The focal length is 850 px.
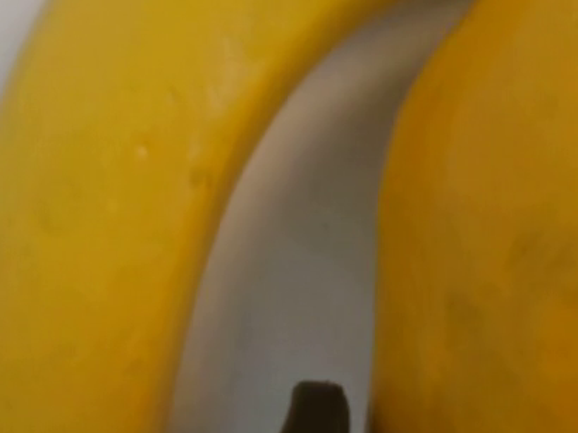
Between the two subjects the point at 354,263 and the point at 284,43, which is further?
the point at 354,263

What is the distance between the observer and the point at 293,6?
0.401 feet

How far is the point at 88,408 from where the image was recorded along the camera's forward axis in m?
0.122

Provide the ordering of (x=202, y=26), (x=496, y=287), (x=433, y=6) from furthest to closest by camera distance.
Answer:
(x=433, y=6) > (x=202, y=26) > (x=496, y=287)

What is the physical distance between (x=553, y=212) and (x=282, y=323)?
0.076 metres

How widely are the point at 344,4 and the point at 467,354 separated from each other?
0.194 ft

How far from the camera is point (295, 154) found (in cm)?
15.3

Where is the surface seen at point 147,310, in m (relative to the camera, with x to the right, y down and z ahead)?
(-0.021, 0.014, 0.123)

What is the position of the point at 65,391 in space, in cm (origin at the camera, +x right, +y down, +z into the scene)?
(-3.2, 2.5, 12.1)

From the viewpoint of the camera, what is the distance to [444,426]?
9.1 cm

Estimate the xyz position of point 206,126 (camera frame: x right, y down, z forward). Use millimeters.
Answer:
(-12, -13, 121)

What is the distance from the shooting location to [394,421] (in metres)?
0.100

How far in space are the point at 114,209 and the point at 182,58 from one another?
0.023 m

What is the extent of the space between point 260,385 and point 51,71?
0.218 feet

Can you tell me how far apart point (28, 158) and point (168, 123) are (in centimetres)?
2.1

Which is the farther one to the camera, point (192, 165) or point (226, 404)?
point (226, 404)

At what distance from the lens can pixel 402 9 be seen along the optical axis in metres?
0.148

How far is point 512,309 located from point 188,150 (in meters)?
0.054

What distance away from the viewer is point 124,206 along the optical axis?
0.120 meters

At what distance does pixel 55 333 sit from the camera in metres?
0.120

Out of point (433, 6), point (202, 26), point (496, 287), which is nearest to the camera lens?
point (496, 287)

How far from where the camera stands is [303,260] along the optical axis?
153 millimetres
